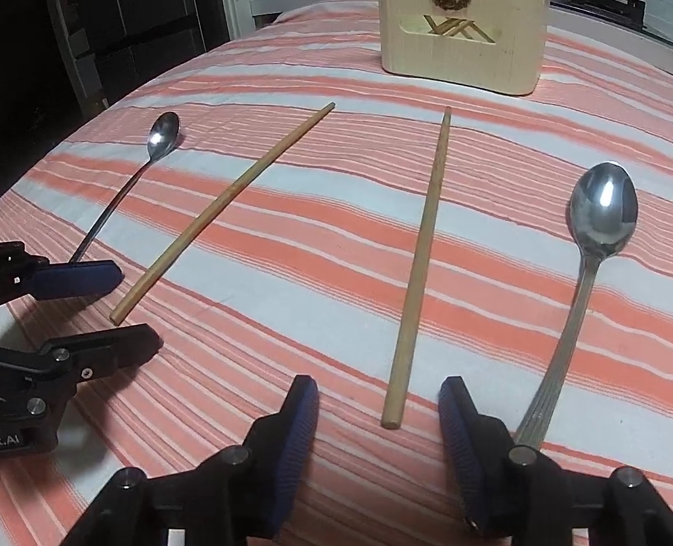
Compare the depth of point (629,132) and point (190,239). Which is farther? The farther one is point (629,132).
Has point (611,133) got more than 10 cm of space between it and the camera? Yep
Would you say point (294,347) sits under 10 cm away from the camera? Nope
